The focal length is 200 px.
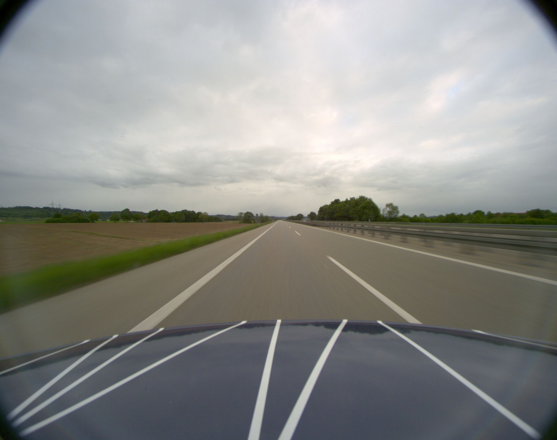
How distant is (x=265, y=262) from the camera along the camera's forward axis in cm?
762

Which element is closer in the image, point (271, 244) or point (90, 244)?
point (271, 244)

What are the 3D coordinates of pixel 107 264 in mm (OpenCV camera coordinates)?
(-5543, 1370, 6313)

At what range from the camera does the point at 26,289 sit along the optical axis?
4.41 meters

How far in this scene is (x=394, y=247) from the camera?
34.6ft

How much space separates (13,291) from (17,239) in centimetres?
4753

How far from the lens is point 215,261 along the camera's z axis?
8.22 meters

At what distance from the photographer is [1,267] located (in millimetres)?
14726

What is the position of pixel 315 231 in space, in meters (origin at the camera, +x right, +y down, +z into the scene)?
(4.67, 1.16, 25.62)

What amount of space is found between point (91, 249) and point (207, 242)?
19.8 meters

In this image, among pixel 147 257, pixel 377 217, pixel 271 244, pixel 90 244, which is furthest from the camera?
pixel 377 217

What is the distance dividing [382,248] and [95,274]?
11.8m

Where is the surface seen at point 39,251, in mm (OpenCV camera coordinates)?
(-26901, 3282, 21952)

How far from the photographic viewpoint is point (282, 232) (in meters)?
23.9

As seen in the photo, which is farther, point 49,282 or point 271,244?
point 271,244

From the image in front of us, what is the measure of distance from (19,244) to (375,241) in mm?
44710

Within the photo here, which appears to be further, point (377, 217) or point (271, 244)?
point (377, 217)

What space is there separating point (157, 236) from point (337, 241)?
4419 cm

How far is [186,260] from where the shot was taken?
8.56m

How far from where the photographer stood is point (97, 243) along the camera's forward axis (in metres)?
29.0

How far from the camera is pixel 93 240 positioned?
3288cm

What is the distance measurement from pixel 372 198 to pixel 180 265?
6611cm

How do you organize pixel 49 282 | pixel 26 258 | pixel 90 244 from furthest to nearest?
1. pixel 90 244
2. pixel 26 258
3. pixel 49 282
